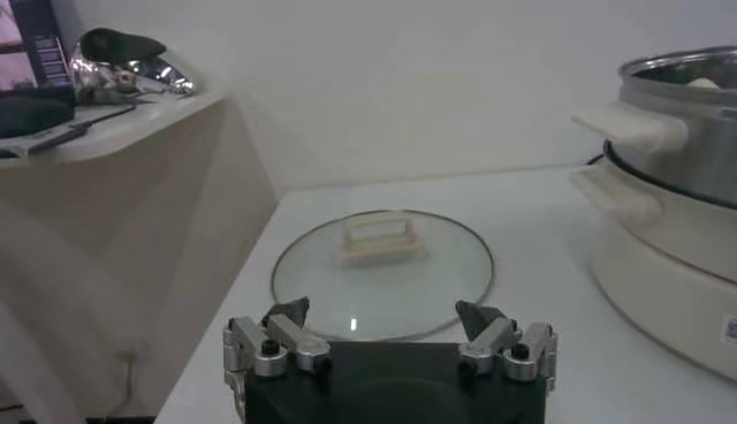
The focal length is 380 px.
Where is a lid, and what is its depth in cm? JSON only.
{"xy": [384, 272], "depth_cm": 47.6}
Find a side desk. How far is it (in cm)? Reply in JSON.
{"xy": [105, 126], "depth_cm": 43.8}
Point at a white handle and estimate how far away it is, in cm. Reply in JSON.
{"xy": [622, 127], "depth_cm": 28.0}
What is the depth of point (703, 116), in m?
0.249
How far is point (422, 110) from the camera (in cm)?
67.2
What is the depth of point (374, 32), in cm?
62.1
